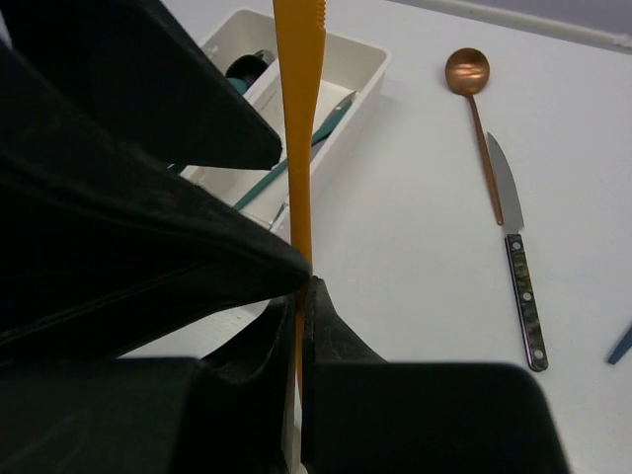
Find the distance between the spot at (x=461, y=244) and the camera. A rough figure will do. 0.35 m
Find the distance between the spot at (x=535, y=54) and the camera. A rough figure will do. 0.45 m
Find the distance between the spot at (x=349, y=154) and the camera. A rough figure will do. 0.40 m
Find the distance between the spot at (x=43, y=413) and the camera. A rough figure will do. 0.03 m
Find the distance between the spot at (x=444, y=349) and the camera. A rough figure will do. 0.31 m
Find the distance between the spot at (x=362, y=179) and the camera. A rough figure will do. 0.39 m
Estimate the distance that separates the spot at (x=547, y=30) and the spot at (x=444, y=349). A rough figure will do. 0.43 m
